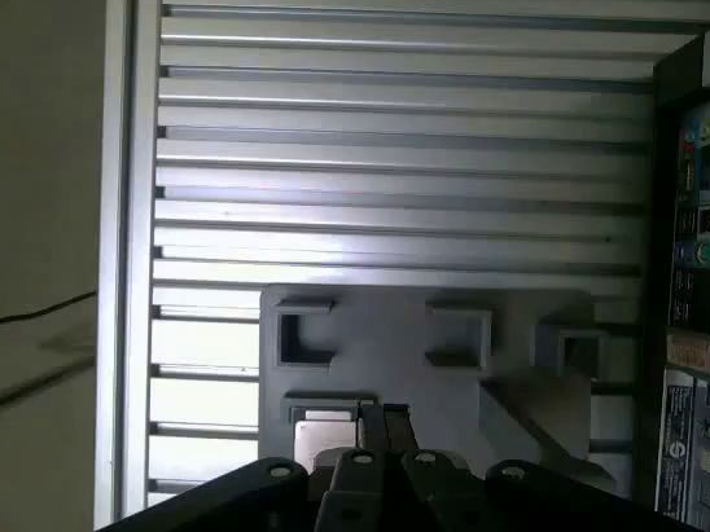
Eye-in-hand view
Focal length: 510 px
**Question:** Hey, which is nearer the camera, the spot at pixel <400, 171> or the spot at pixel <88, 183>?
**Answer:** The spot at pixel <400, 171>.

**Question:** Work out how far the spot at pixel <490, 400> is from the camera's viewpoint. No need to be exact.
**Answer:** Roughly 31 cm.

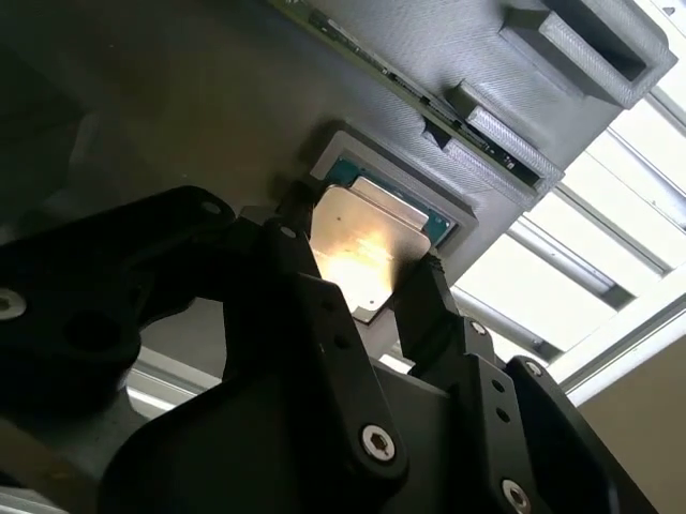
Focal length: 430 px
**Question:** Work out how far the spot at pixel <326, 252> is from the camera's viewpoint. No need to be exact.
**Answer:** Roughly 14 cm.

